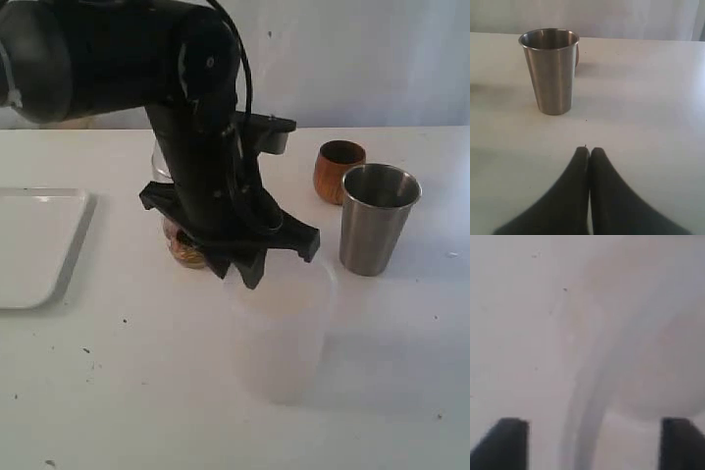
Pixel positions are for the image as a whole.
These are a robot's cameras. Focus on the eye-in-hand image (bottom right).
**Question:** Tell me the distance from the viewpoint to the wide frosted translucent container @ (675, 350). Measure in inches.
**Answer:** 9.7

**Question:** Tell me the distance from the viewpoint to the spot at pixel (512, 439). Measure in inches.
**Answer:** 4.1

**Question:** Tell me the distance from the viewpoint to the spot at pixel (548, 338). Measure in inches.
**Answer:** 9.4

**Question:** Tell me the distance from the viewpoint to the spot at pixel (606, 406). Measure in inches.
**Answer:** 9.8

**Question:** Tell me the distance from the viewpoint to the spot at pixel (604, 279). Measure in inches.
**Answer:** 9.3

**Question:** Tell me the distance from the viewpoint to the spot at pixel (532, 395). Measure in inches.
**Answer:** 9.6

